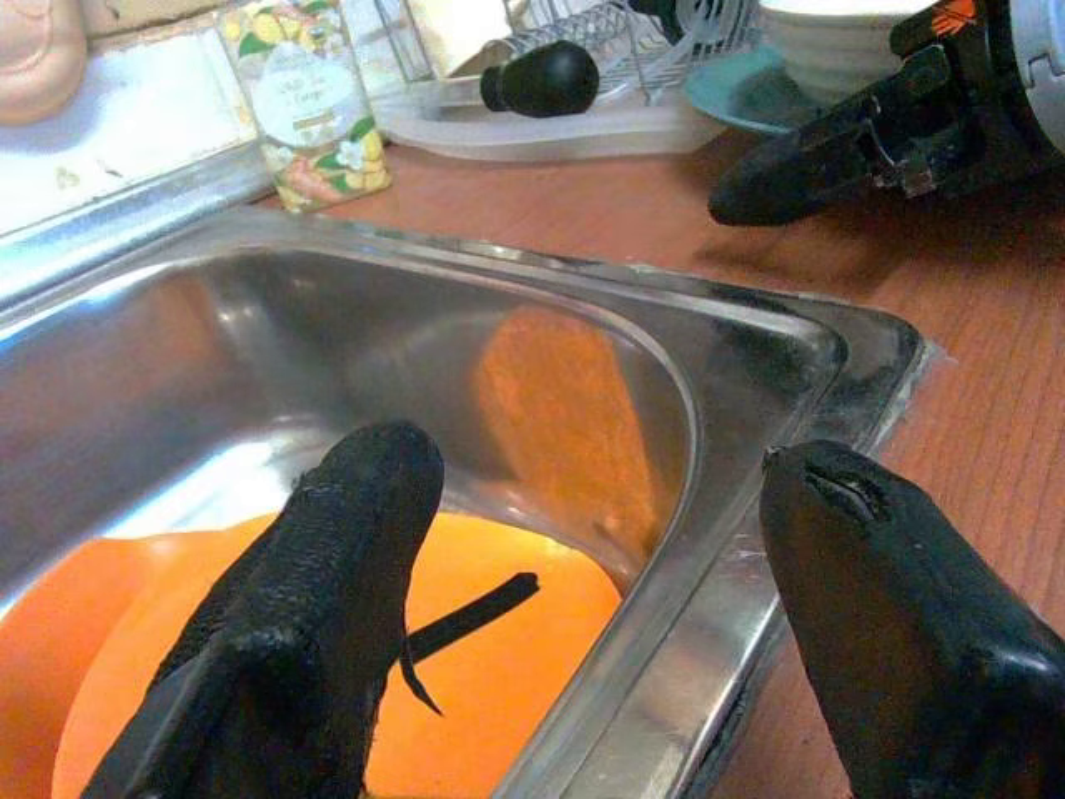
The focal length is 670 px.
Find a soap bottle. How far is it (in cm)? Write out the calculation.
Location: (287, 45)
Endpoints: (253, 113), (358, 80)
Apparent size = sqrt((358 - 253)^2 + (113 - 80)^2) = 110 px
Actual size ≈ 6.7 cm
Depth = focal length * actual size / apparent size = 670 * 6.7 / 110 = 40.8 cm
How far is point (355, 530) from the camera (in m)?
0.07
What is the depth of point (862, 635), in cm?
7.3
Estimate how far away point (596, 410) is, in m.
0.28
